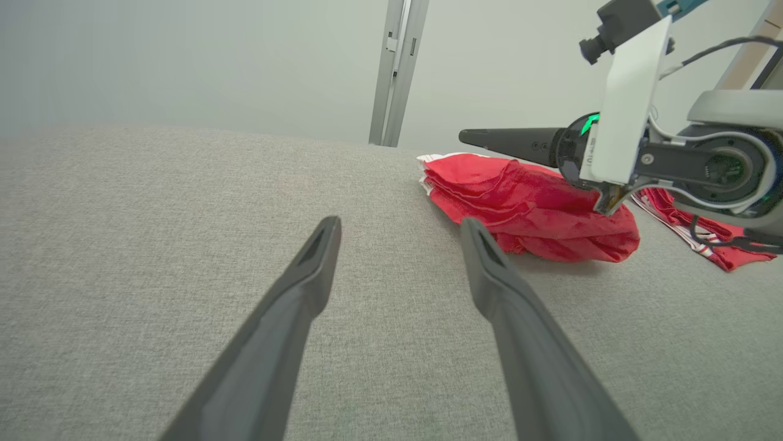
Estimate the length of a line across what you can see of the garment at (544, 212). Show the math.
True span ≈ 19.8 cm
Edge pixels: (429, 191), (637, 229)
Apparent span = √((637 − 429)² + (229 − 191)²) = 211 px
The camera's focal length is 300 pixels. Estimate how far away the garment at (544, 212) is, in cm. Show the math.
Distance = focal length × true span ÷ apparent span = 300 × 19.8 ÷ 211 = 28.2 cm
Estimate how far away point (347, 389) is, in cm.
17.3
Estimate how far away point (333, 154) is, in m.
0.41
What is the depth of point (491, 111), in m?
0.79
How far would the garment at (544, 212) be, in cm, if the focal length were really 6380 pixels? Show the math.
Distance = focal length × true span ÷ apparent span = 6380 × 19.8 ÷ 211 = 598.7 cm
